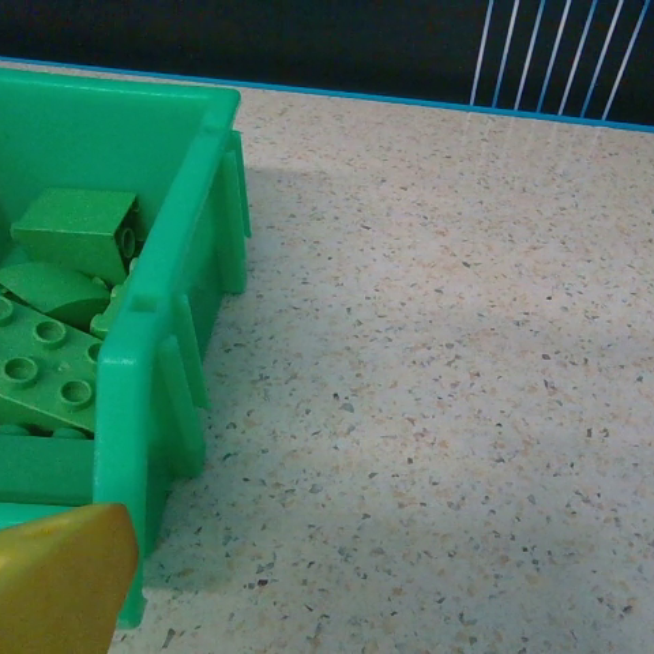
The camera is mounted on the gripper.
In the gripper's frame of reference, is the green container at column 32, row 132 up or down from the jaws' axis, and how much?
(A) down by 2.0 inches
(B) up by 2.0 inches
B
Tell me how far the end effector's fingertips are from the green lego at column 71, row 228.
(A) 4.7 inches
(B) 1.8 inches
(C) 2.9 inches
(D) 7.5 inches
D
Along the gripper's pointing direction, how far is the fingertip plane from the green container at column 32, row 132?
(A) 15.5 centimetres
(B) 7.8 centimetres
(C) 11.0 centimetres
A
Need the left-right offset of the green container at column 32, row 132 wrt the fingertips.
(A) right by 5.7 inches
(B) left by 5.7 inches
B
